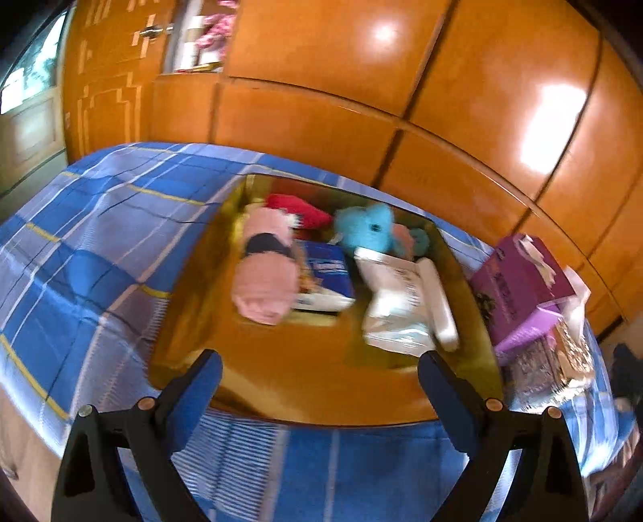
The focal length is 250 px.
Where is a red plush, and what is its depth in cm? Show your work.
Location: (297, 206)
Endpoints: (268, 197), (322, 227)
Size in pixels = √((322 − 268)² + (227 − 197)²) = 62 px
True size ≈ 7.6 cm
Distance = focal length × true size ÷ size in pixels = 250 × 7.6 ÷ 62 = 30.6 cm
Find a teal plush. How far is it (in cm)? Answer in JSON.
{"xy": [366, 228], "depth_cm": 26.8}
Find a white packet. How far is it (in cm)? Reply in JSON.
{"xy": [396, 305], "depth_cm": 22.5}
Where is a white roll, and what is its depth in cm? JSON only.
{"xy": [438, 301], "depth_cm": 22.5}
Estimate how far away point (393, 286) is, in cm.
23.4
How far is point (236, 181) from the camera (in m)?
0.366
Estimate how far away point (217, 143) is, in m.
0.472
